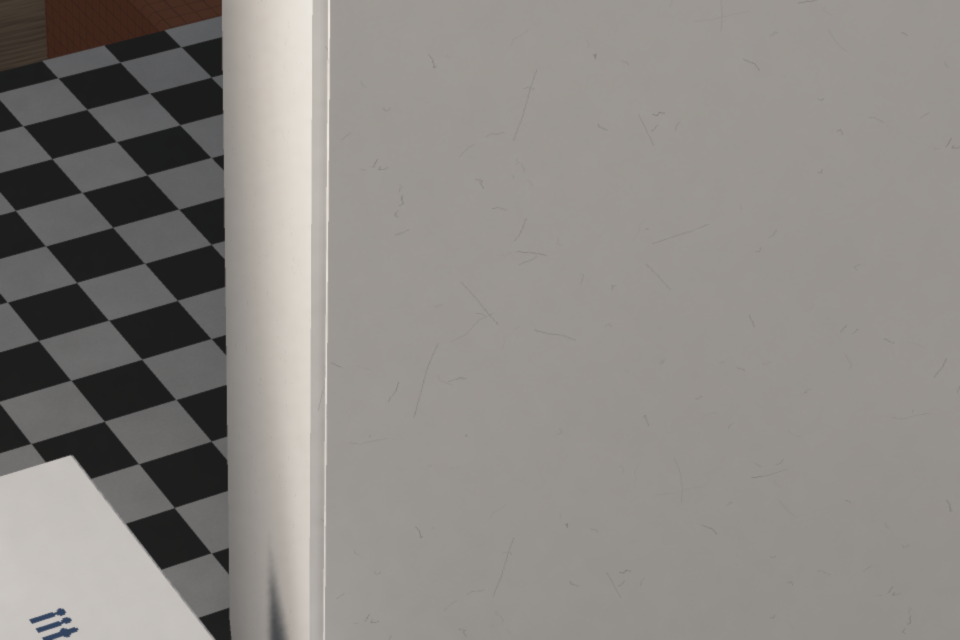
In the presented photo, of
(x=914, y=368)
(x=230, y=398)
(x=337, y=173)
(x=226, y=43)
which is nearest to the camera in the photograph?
(x=337, y=173)

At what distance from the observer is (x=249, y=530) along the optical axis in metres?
0.837

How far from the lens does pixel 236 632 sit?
940 millimetres

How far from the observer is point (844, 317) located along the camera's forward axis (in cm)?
59.0

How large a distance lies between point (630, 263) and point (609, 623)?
0.265 ft

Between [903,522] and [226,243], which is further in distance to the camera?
[226,243]

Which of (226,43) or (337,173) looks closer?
(337,173)

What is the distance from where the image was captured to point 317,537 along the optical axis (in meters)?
0.608

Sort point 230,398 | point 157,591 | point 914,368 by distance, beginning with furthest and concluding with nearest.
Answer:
point 230,398
point 157,591
point 914,368

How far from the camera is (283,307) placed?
658 millimetres

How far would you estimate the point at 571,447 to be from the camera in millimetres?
599

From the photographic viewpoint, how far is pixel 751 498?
611mm

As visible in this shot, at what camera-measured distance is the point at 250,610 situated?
85.0 cm

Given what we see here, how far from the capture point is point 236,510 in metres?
0.907

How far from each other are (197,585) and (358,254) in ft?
1.443

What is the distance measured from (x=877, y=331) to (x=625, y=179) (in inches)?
2.29

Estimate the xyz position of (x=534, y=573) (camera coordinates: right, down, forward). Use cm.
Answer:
(1.0, 4.7, 61.5)

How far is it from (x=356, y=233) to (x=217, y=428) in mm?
500

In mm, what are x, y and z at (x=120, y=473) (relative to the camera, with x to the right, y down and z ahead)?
(-112, 48, 1040)

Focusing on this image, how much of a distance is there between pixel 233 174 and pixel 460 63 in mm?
297

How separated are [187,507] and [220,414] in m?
0.049

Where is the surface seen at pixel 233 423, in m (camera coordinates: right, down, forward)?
(-0.067, 0.028, 0.903)

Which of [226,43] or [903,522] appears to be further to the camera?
[226,43]
